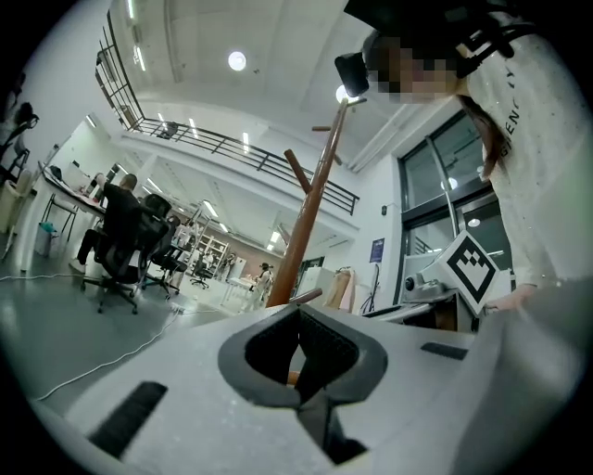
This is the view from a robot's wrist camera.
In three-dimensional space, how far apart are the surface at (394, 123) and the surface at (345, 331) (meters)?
Around 4.429 m
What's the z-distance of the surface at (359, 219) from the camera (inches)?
Around 134.4 in
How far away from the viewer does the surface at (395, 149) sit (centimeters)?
Around 293.5 cm
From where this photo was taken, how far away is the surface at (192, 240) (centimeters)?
Around 282.4 cm
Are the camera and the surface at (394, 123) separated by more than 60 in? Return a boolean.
True
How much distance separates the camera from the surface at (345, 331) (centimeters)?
Around 6.2 cm
